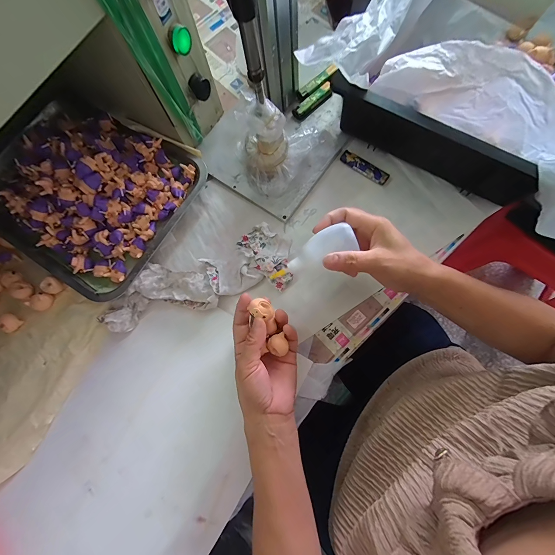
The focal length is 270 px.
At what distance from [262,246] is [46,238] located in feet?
1.019

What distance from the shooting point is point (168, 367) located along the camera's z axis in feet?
1.265

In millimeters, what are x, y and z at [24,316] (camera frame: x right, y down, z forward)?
(-372, 57, 400)

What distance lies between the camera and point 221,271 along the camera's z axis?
15.37 inches

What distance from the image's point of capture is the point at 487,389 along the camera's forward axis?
32.2 centimetres

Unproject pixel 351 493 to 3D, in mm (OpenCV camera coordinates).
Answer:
(92, 270, 340)

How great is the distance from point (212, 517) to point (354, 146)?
551 mm

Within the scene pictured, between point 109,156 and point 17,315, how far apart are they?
0.887 feet

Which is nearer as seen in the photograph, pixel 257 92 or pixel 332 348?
pixel 257 92

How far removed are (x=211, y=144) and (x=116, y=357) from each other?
14.33 inches

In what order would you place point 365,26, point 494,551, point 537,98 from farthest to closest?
point 365,26, point 537,98, point 494,551

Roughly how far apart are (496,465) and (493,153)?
321mm

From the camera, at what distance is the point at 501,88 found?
299mm

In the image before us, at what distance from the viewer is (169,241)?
0.423 meters

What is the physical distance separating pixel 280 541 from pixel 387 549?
128 mm

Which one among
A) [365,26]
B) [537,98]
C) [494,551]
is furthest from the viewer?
[365,26]

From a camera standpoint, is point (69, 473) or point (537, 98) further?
point (69, 473)

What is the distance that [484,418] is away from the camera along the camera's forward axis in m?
0.247

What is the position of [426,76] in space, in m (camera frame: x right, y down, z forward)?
(0.181, -0.243, 0.329)

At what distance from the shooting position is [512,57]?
0.945 ft

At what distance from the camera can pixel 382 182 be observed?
16.31 inches

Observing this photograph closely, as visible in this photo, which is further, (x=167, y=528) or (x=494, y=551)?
(x=167, y=528)

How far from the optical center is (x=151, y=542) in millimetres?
328
